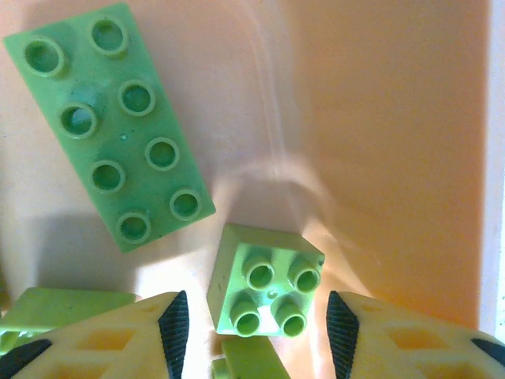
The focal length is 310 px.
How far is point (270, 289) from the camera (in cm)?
10.0
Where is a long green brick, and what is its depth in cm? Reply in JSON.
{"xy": [110, 126], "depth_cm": 8.1}
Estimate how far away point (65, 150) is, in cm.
7.9
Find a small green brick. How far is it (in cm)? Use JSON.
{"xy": [264, 288], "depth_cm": 9.6}
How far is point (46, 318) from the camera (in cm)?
8.4
